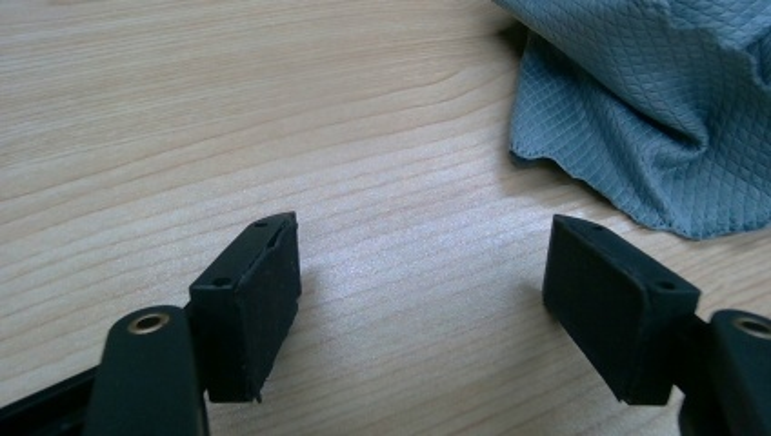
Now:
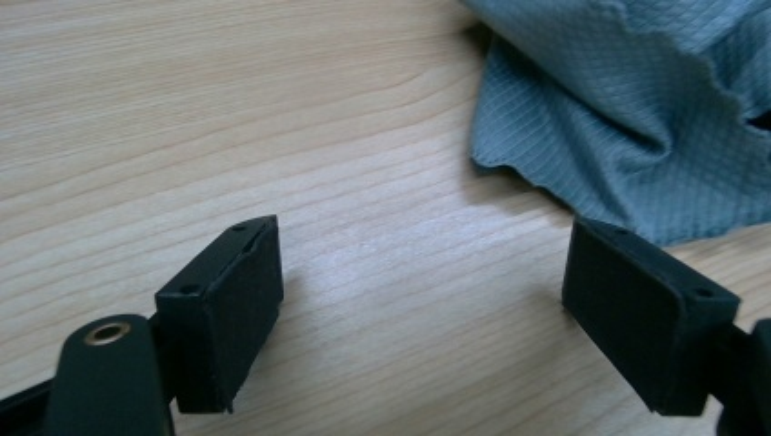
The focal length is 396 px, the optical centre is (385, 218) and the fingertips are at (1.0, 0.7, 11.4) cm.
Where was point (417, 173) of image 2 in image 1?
[456, 165]
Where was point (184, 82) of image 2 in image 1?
[230, 77]
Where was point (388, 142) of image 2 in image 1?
[428, 136]
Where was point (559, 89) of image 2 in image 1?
[596, 86]
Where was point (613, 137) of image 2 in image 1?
[650, 133]
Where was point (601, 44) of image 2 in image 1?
[642, 40]
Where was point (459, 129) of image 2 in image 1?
[497, 125]
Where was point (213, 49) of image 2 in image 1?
[257, 47]
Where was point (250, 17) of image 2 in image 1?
[293, 17]
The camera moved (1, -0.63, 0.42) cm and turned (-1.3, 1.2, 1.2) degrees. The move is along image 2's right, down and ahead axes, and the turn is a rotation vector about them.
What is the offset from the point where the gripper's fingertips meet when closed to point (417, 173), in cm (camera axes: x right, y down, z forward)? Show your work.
Same point in image 1: (456, 165)
Lens distortion: small
Corrected for the turn = (456, 165) rotated by (1.3, -1.2, -1.2) degrees = (446, 155)
Parallax in x = 446 − 417 = 29 px
Pixels from centre = 446 − 385 = 61 px
Depth = (focal length × move right − pixels from centre × move ahead) ÷ parallax = (396 × 1 − 61 × 0.42) ÷ 29 = (396 − 25.62) ÷ 29 = 370.38 ÷ 29 = 12.8 cm
Right of the camera = (x − centre x) × depth ÷ focal length = (417 − 385) × 12.8 ÷ 396 = 1.0 cm
Down from the camera = (y − centre y) × depth ÷ focal length = (173 − 218) × 12.8 ÷ 396 = -1.5 cm
Offset = (right, down, depth) − fingertips = (1.0, -1.5, 12.8) − (1.0, 0.7, 11.4) = (0.0, -2.2, 1.4) cm
Between the fingers? no
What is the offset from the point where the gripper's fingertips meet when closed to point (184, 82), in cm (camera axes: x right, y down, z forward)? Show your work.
Same point in image 1: (230, 77)
Lens distortion: small
Corrected for the turn = (230, 77) rotated by (1.3, -1.2, -1.2) degrees = (216, 69)
Parallax in x = 216 − 184 = 32 px
Pixels from centre = 216 − 385 = -169 px
Depth = (focal length × move right − pixels from centre × move ahead) ÷ parallax = (396 × 1 − (-169) × 0.42) ÷ 32 = (396 − (-70.98)) ÷ 32 = 466.98 ÷ 32 = 14.6 cm
Right of the camera = (x − centre x) × depth ÷ focal length = (184 − 385) × 14.6 ÷ 396 = -7.4 cm
Down from the camera = (y − centre y) × depth ÷ focal length = (82 − 218) × 14.6 ÷ 396 = -5.0 cm
Offset = (right, down, depth) − fingertips = (-7.4, -5.0, 14.6) − (1.0, 0.7, 11.4) = (-8.4, -5.7, 3.2) cm
Between the fingers? no
